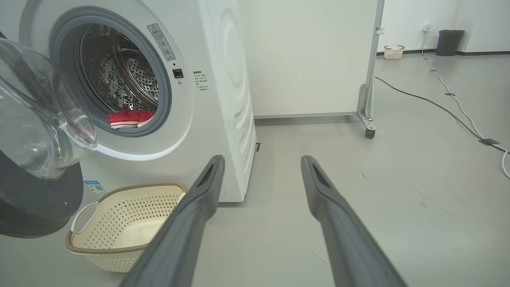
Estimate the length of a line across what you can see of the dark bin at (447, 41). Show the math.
Physical size ~ 23.1 cm
Edge pixels: (438, 40), (458, 44)
Apparent size = sqrt((458 - 438)**2 + (44 - 40)**2) = 20 px
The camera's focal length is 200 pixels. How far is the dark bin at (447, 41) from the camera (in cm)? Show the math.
Distance from the camera = focal length * physical size / apparent size = 200 * 23.1 / 20 = 231.0 cm
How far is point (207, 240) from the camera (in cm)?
61.3
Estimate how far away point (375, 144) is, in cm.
96.1
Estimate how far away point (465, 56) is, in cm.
225.0
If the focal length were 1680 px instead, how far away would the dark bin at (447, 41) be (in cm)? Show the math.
Distance from the camera = focal length * physical size / apparent size = 1680 * 23.1 / 20 = 1940.4 cm
